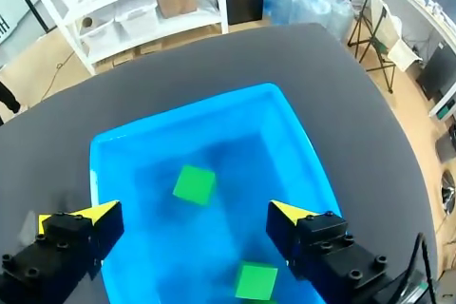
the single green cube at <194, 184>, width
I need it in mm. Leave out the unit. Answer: 32
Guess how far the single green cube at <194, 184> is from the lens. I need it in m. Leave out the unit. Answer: 0.167
